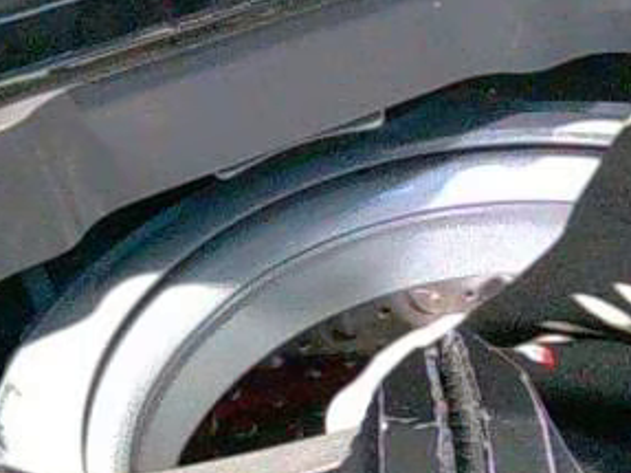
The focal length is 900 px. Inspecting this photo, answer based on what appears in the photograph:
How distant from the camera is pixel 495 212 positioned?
527 mm

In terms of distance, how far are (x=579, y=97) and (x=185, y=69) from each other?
23.1 centimetres

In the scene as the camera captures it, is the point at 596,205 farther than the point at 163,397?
No

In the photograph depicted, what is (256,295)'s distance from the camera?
0.51 m

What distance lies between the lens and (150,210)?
0.48m

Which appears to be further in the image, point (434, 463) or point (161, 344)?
point (161, 344)

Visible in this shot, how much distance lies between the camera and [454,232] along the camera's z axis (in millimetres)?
529

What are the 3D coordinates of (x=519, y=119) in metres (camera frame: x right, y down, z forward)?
(0.118, -0.068, 0.519)

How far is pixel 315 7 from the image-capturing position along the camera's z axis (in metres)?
0.44

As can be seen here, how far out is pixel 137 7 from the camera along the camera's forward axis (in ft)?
1.39

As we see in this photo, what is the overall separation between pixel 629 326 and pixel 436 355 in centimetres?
8.1

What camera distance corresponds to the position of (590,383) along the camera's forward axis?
168 millimetres

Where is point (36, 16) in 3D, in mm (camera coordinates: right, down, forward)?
(-127, -100, 407)

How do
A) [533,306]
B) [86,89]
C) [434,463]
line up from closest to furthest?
[434,463] < [533,306] < [86,89]

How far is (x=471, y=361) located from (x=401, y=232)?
426mm

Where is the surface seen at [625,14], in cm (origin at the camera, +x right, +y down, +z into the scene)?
(16.5, -11.9, 47.7)

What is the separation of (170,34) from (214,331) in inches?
6.48

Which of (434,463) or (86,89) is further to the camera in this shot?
(86,89)

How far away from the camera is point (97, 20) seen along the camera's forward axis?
417 mm

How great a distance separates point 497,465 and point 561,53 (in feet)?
1.45

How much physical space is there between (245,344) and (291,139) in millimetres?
123

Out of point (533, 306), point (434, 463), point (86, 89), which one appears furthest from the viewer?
point (86, 89)

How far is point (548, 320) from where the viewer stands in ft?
0.58
